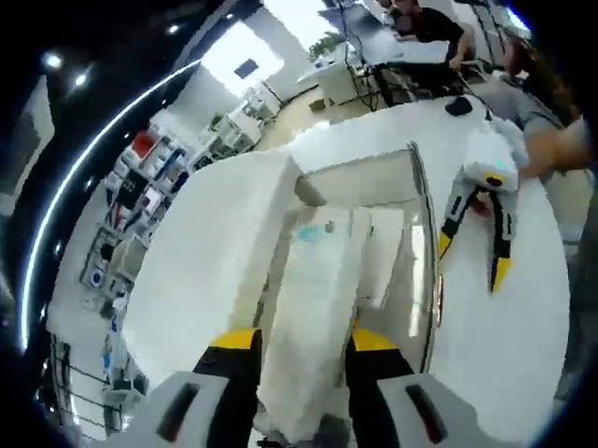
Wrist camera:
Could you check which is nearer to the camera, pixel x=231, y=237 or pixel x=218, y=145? Pixel x=231, y=237.
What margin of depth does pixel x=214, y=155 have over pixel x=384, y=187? Approx. 318.5 cm.
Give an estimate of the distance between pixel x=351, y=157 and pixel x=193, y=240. Approx. 44.8 cm.
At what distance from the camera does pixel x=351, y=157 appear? Approx. 48.3 cm.
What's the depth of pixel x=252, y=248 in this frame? Approx. 13.1 cm.
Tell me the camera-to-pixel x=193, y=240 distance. Approx. 16.2 cm.
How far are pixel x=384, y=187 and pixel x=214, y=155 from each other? Approx. 396.4 cm.
